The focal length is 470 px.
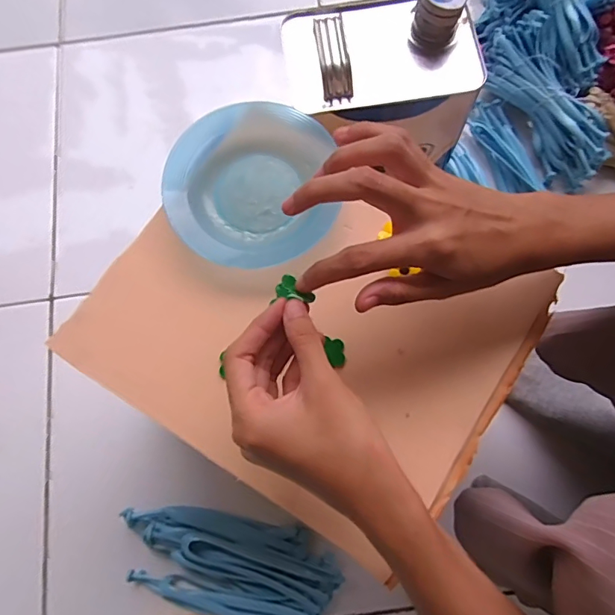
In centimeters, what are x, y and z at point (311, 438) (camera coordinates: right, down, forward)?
(0.2, 6.3, 23.2)

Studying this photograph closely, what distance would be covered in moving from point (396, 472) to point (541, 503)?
368 mm

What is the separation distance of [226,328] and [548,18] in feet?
1.782

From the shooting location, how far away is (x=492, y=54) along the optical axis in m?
0.576

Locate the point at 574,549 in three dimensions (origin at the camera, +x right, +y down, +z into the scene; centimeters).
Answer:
(12.4, 11.2, 22.1)

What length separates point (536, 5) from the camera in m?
0.552

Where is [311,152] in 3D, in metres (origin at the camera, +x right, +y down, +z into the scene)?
(0.003, -0.121, 0.355)

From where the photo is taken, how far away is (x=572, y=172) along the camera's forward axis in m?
0.561

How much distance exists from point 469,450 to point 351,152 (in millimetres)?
208

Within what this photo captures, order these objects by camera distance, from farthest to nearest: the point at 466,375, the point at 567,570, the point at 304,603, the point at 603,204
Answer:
the point at 304,603 > the point at 466,375 > the point at 603,204 > the point at 567,570

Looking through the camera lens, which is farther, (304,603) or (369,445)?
(304,603)

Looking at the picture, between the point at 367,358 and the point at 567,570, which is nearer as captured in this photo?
the point at 567,570

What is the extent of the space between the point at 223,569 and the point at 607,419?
433 millimetres

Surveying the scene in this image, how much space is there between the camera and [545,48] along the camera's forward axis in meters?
0.556

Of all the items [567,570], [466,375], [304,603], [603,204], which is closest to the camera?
[567,570]

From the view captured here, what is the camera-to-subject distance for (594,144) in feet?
1.754

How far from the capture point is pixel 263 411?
24.3cm

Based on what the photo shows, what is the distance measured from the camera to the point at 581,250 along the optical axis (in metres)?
0.268

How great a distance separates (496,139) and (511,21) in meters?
0.152

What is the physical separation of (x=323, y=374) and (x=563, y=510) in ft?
1.337

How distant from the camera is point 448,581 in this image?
230 mm

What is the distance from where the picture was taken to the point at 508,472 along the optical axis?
1.721ft
